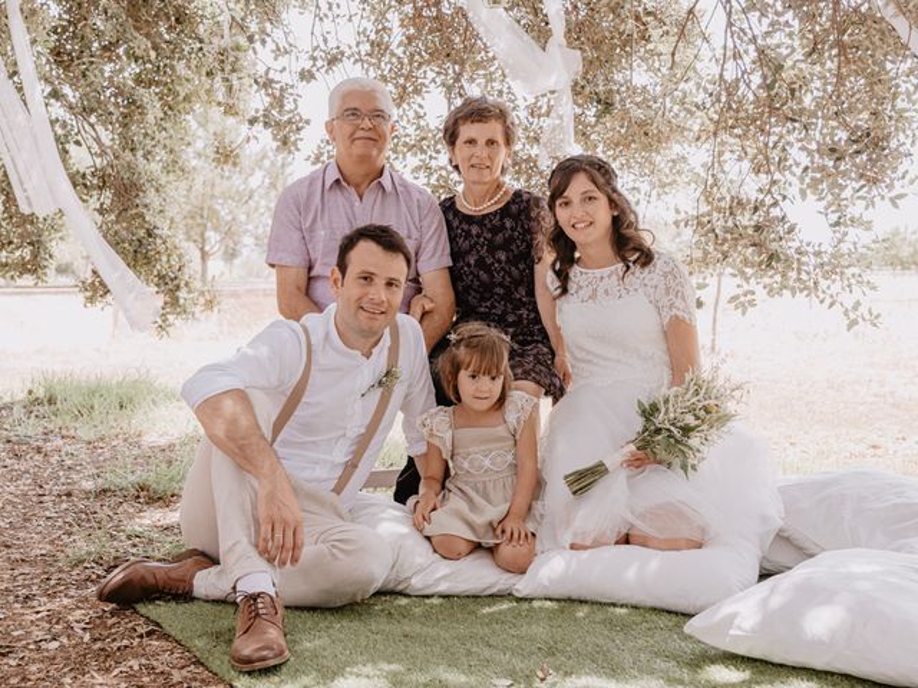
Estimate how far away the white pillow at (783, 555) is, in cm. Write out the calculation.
Opposite edges: (788, 537), (761, 577)
True size ≈ 20.4 cm
Apparent size = √((788 - 761)² + (577 - 537)²) = 48 px
Focal length ≈ 930 px
Distance from the camera = focal length · true size / apparent size = 930 · 20.4 / 48 = 395.2 cm
